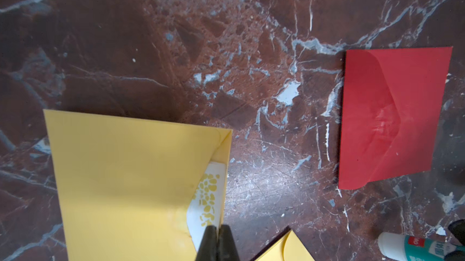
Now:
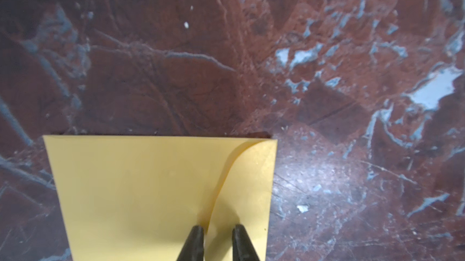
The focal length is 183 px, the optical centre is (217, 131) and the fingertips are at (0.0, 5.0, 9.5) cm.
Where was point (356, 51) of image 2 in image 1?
[241, 73]
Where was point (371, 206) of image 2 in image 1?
[268, 169]
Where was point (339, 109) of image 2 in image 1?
[237, 108]
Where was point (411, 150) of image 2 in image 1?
[284, 130]
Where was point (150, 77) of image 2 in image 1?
[110, 94]
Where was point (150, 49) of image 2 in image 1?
[110, 76]
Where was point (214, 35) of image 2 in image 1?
[153, 66]
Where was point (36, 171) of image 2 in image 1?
[18, 170]
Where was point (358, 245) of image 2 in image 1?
[266, 197]
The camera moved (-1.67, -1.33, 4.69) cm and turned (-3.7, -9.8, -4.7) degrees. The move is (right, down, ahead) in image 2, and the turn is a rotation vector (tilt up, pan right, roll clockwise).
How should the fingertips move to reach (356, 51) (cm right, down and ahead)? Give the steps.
Same point in image 1: (241, 73)
Lens distortion: small
Without the rotation = (241, 73) rotated by (3.7, 9.8, 4.7) degrees = (280, 61)
Parallax in x = 280 - 356 = -76 px
Pixels from centre = 280 - 217 = 63 px
Depth = (focal length * move right - pixels from centre * move ahead) / parallax = (183 * (-1.67) - 63 * 4.69) / (-76) = (-305.61 - 295.47) / (-76) = -601.08 / (-76) = 7.9 cm
Right of the camera ≈ 6.0 cm
Down from the camera ≈ -3.3 cm
From the fingertips = (right, down, depth) - fingertips = (6.0, -3.3, 7.9) - (0.0, 5.0, 9.5) = (6.0, -8.3, -1.6) cm
Between the fingers? no
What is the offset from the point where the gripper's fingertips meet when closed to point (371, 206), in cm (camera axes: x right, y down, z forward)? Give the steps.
Same point in image 1: (268, 169)
Lens distortion: small
Without the rotation = (268, 169) rotated by (3.7, 9.8, 4.7) degrees = (300, 164)
Parallax in x = 300 - 371 = -71 px
Pixels from centre = 300 - 217 = 83 px
Depth = (focal length * move right - pixels from centre * move ahead) / parallax = (183 * (-1.67) - 83 * 4.69) / (-71) = (-305.61 - 389.27) / (-71) = -694.88 / (-71) = 9.8 cm
Right of the camera ≈ 8.3 cm
Down from the camera ≈ 3.8 cm
From the fingertips = (right, down, depth) - fingertips = (8.3, 3.8, 9.8) - (0.0, 5.0, 9.5) = (8.3, -1.2, 0.3) cm
Between the fingers? no
